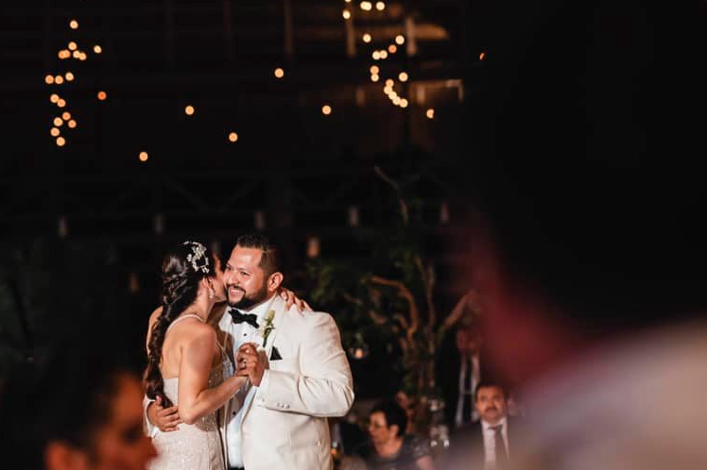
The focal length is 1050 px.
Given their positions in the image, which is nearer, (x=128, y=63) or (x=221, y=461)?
(x=221, y=461)

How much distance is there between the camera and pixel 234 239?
822 cm

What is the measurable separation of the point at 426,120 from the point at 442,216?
755 mm

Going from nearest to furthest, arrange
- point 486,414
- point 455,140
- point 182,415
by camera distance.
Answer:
point 455,140, point 182,415, point 486,414

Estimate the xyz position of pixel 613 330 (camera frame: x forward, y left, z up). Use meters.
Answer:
(1.46, -0.37, -0.14)

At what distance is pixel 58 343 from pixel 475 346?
2388mm

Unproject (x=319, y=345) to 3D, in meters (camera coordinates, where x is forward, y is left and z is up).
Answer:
(2.79, 0.09, -0.30)

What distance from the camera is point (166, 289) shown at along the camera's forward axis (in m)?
2.72

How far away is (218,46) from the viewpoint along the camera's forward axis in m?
8.44

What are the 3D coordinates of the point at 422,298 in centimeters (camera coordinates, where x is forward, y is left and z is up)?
(629, -41, -38)

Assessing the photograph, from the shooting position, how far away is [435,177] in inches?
307

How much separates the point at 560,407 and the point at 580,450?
8 centimetres

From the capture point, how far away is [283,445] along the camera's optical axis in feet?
8.95

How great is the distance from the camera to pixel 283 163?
826cm

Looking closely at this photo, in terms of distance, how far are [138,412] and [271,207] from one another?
545 centimetres

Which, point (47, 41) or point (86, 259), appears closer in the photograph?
point (86, 259)

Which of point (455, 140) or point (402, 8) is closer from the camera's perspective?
point (455, 140)

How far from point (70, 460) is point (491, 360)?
1454mm

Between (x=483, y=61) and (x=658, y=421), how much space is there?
0.56m

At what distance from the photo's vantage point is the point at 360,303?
19.9ft

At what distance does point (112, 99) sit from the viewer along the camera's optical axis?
8210mm

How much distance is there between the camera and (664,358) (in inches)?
56.0

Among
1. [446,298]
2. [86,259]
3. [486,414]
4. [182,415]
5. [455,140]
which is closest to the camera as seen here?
[455,140]
